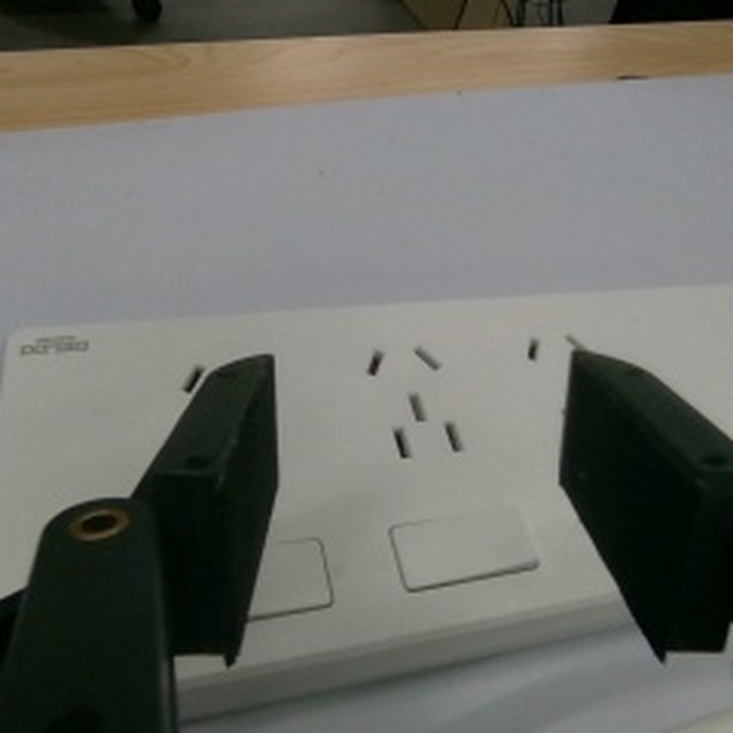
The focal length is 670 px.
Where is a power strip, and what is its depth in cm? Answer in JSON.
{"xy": [435, 566], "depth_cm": 13.3}
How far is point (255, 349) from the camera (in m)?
0.162
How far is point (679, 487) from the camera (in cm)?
7.3
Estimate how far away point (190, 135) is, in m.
0.255
